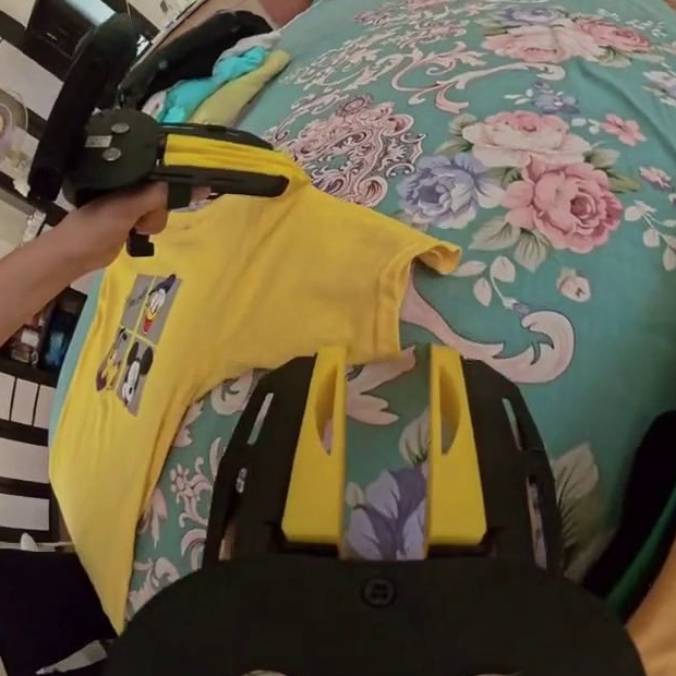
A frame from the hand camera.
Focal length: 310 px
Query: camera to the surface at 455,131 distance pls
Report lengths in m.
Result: about 0.229 m
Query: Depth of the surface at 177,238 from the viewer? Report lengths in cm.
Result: about 40.4 cm
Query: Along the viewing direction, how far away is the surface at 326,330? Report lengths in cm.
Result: about 21.7 cm
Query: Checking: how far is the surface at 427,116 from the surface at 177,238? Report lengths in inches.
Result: about 14.1 in
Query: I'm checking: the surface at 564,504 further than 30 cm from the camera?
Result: nope
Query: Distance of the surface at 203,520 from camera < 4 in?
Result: nope
